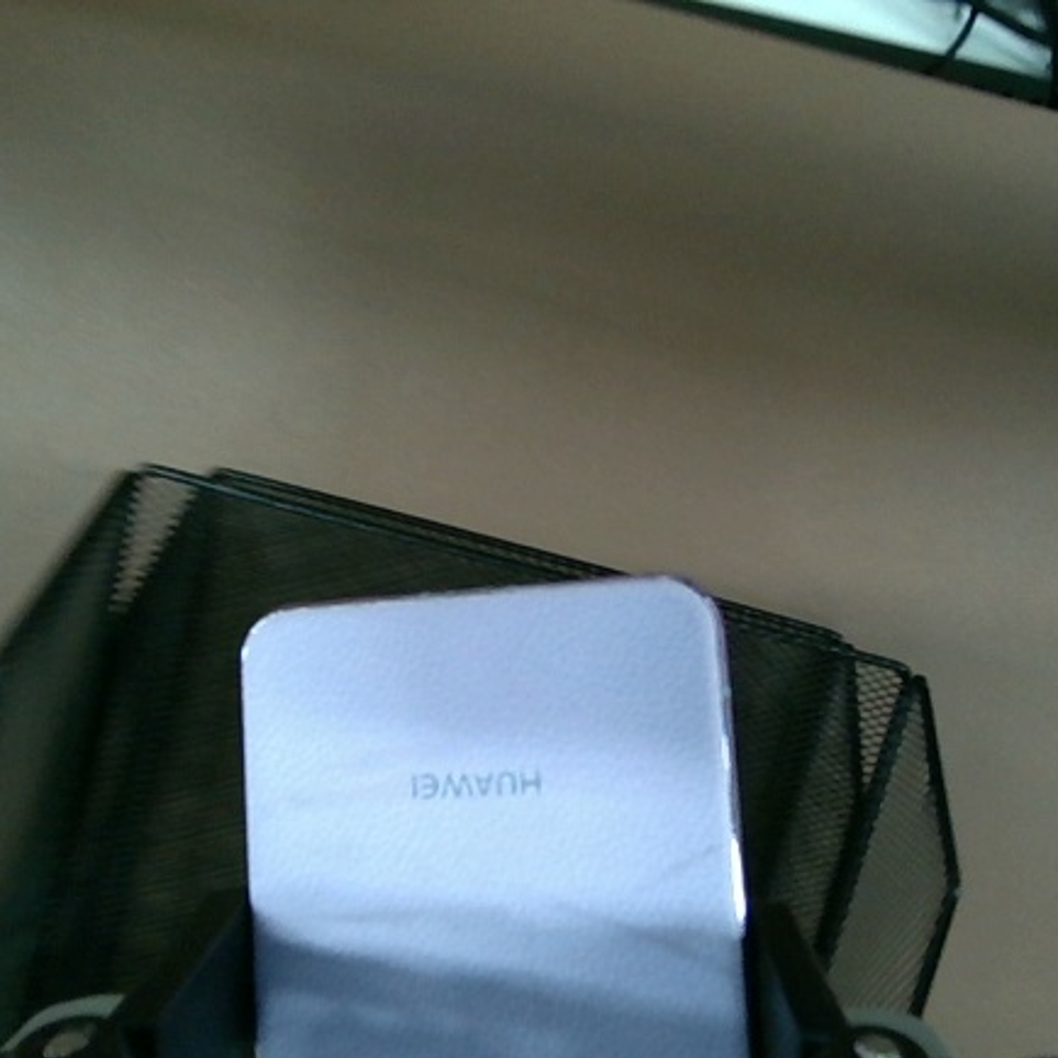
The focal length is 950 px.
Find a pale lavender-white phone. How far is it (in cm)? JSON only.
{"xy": [496, 832], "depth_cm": 13.8}
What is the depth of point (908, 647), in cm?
36.5
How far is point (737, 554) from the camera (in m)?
0.353
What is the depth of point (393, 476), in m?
0.338
